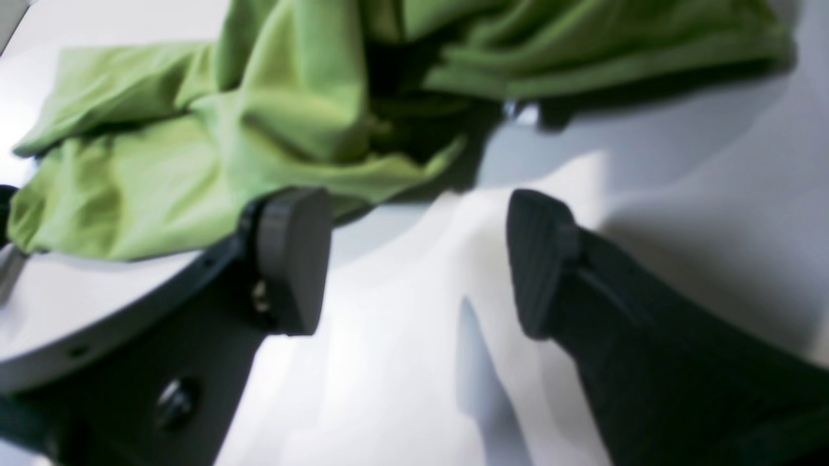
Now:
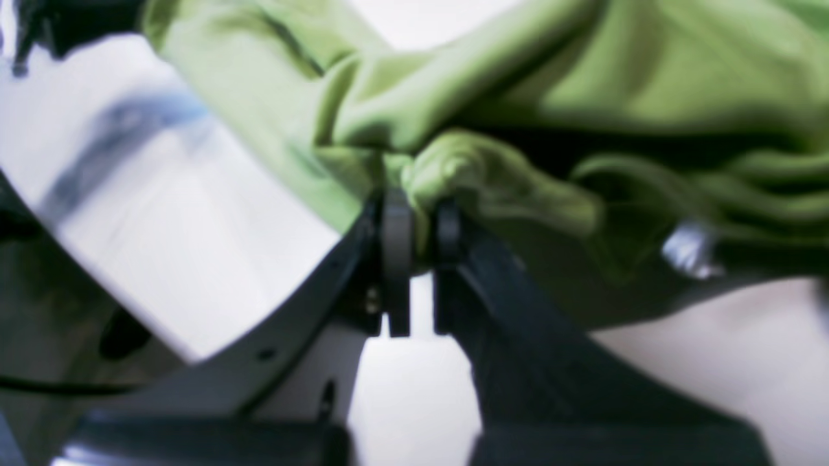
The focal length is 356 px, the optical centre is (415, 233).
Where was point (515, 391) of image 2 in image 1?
on the gripper
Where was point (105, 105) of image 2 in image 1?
out of view
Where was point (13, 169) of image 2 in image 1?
out of view
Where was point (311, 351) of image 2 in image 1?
on the gripper
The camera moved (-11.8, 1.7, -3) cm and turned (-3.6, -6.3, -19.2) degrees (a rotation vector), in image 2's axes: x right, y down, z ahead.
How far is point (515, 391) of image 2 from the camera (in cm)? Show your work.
Match in image 1: it moves with the camera, so can't triangulate
Depth by eye ≈ 6.2 cm
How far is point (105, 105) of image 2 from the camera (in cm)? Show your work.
Match in image 1: out of view, so can't triangulate
Depth by eye ≈ 38.8 cm
